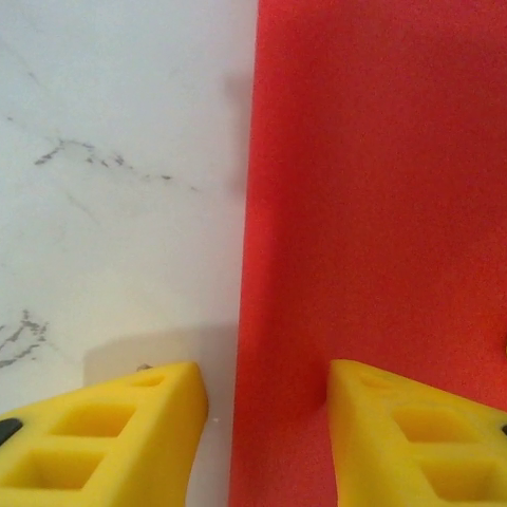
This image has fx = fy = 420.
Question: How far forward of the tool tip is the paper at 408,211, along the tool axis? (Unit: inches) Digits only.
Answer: 0.8

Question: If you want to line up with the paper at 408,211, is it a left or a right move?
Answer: right

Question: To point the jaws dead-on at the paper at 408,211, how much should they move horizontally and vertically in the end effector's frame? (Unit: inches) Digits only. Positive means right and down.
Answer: [1.3, -1.3]

